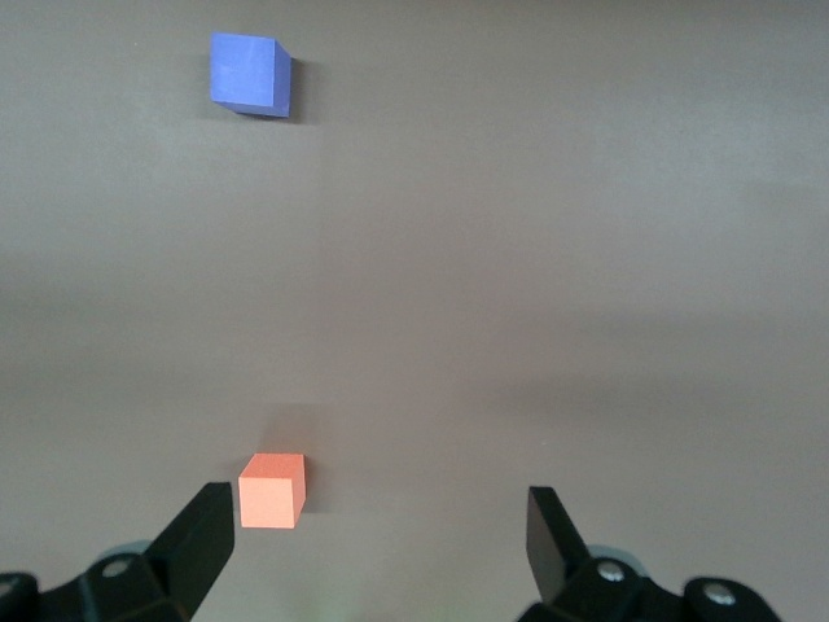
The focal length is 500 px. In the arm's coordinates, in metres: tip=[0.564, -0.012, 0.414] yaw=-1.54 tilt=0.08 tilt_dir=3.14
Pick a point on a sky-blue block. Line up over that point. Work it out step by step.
Sky-blue block: pixel (249, 65)
Spot straight below the gripper: (405, 296)
Error right in the picture ≈ -0.141 m
Error up in the picture ≈ 0.228 m
Picture right, in the arm's axes = (cos(yaw), sin(yaw)) = (cos(-1.54), sin(-1.54)) = (0.031, -1.000)
Picture up, in the arm's axes = (-sin(yaw), cos(yaw)) = (1.000, 0.031)
Move = error right · picture right + error up · picture up = -0.141 · (0.031, -1.000) + 0.228 · (1.000, 0.031) = (0.224, 0.148) m
New position = tip + move = (0.564, -0.012) + (0.224, 0.148) = (0.788, 0.136) m
Length of the move = √(0.224² + 0.148²) = 0.268 m
Lined up already (within 0.02 m)? 0.268 ≥ 0.02, so no
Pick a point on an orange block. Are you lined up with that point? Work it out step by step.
Orange block: pixel (272, 480)
Spot straight below the gripper: (405, 296)
Error right in the picture ≈ -0.151 m
Error up in the picture ≈ -0.199 m
Picture right, in the arm's axes = (cos(yaw), sin(yaw)) = (cos(-1.54), sin(-1.54)) = (0.031, -1.000)
Picture up, in the arm's axes = (-sin(yaw), cos(yaw)) = (1.000, 0.031)
Move = error right · picture right + error up · picture up = -0.151 · (0.031, -1.000) + (-0.199) · (1.000, 0.031) = (-0.204, 0.145) m
New position = tip + move = (0.564, -0.012) + (-0.204, 0.145) = (0.360, 0.133) m
Length of the move = √((-0.204)² + 0.145²) = 0.250 m
Lined up (within 0.02 m)? 0.250 ≥ 0.02, so no
